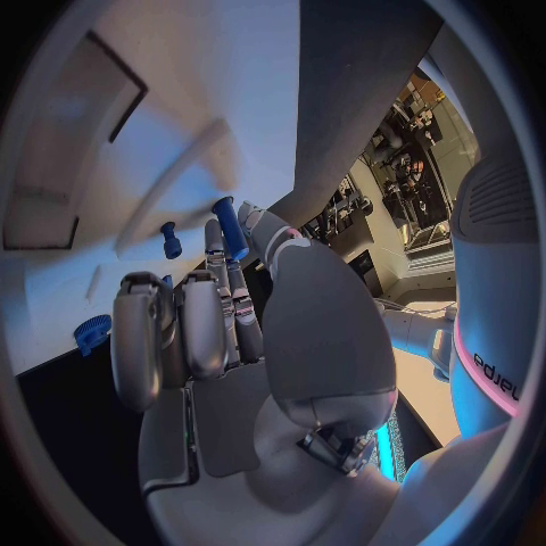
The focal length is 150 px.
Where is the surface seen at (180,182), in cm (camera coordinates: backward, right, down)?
(-7.6, -5.2, -4.3)

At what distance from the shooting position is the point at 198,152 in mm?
69

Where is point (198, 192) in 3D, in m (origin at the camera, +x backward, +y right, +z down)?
(-0.095, -0.049, -0.045)

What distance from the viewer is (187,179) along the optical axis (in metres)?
0.08

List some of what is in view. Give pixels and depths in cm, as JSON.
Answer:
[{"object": "blue peg", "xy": [232, 228], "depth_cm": 11.8}]

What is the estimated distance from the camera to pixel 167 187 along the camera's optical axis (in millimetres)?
72

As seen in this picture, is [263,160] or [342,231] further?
[342,231]

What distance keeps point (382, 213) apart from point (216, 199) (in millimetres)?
3530

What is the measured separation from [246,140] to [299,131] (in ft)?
0.18

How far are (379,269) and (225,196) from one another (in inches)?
134.85

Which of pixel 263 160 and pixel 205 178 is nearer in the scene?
pixel 205 178

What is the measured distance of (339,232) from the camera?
4.782ft

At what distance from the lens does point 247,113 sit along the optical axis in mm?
68

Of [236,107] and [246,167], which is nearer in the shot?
[236,107]

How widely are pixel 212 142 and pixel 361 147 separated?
0.878 ft

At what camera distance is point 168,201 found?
81mm

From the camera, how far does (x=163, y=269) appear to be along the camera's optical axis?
0.496 ft

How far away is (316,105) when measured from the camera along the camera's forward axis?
3.48 inches
